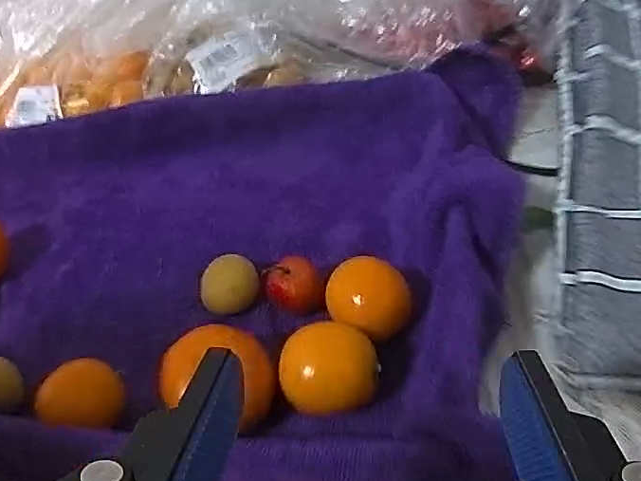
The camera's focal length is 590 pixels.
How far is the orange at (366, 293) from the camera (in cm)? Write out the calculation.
Actual size ≈ 3.4 cm
Edge pixels: (330, 275), (409, 315)
Apparent size = sqrt((409 - 330)^2 + (315 - 275)^2) = 89 px
Depth = focal length * actual size / apparent size = 590 * 3.4 / 89 = 22.5 cm
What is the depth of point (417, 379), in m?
0.194
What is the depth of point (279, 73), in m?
0.351
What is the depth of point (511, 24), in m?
0.309
